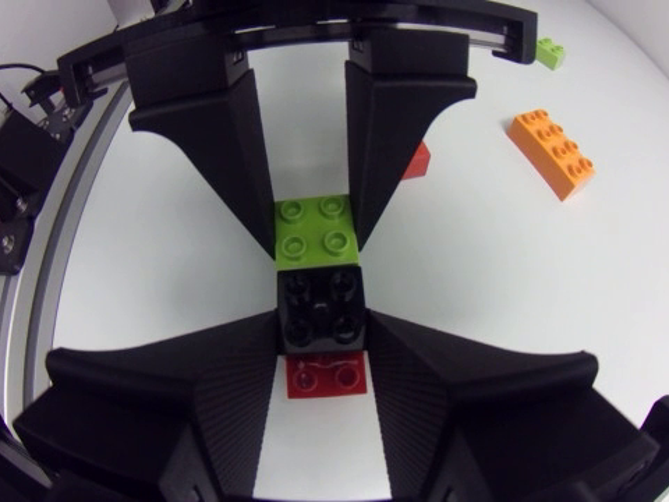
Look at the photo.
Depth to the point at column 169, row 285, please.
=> Somewhere near 6.2 inches.
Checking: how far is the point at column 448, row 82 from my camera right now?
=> Maybe 2.9 inches.
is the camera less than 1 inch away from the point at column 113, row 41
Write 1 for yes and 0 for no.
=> 0
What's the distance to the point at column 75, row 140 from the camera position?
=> Around 6.7 inches.
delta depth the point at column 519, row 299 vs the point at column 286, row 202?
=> 0.8 inches behind.
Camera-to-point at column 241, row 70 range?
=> Roughly 3.3 inches.
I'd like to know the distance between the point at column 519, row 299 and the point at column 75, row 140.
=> Best guess: 12.4 inches.
